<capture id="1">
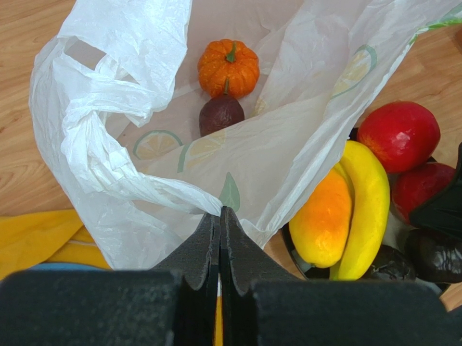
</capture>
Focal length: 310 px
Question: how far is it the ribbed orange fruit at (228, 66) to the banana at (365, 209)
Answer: 23.0 cm

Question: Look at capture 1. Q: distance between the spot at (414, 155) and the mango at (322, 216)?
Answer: 11.8 cm

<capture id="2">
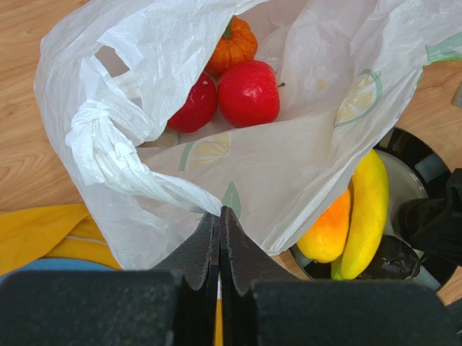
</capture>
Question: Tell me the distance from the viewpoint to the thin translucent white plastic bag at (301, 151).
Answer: 27.1 cm

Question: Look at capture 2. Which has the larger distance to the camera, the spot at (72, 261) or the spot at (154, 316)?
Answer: The spot at (72, 261)

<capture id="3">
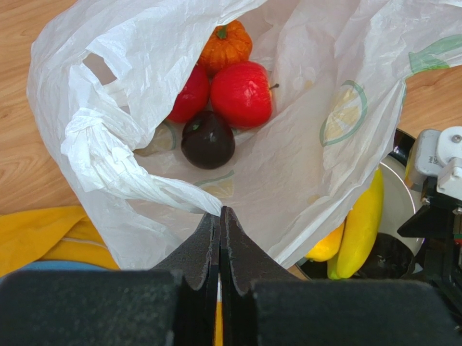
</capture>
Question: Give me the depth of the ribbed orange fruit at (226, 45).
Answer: 38.2 cm

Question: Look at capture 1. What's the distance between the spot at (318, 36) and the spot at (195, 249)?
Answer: 33.9 cm

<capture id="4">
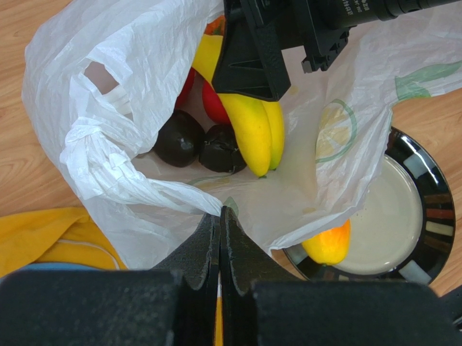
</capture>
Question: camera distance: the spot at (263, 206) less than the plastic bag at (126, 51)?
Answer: No

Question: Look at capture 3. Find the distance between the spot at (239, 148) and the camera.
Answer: 37.6 cm

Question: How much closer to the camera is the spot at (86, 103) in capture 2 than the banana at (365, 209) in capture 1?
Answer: 19.6 cm

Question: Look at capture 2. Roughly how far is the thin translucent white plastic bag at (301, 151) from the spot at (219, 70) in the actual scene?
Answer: 17.8 cm

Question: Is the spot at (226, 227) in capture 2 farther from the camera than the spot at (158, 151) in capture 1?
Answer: No

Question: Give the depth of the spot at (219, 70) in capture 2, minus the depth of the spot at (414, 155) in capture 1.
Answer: 5.8 cm

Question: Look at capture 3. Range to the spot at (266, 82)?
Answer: 36.3 cm

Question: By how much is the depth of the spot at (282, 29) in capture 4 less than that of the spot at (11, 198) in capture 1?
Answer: 15.8 cm

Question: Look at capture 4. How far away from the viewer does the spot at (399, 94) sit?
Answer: 27.4 cm

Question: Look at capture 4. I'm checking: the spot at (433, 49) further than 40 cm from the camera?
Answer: No

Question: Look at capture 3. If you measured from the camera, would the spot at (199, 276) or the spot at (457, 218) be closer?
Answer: The spot at (199, 276)

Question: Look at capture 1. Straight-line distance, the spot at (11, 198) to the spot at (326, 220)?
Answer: 37.6 cm

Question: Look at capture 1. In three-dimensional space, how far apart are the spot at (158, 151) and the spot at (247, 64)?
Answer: 15.7 cm

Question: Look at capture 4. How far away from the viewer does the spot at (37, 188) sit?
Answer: 37.5 cm

